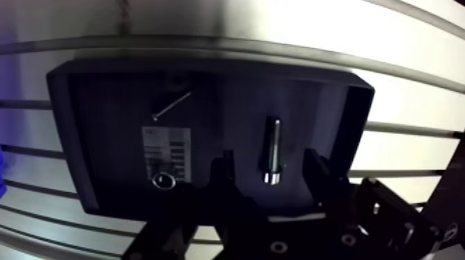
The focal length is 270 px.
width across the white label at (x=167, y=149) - 3.6 centimetres.
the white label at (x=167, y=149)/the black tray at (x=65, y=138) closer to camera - The black tray.
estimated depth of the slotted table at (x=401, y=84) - 17.6 centimetres.
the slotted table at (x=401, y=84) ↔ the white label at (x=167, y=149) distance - 19.3 centimetres.
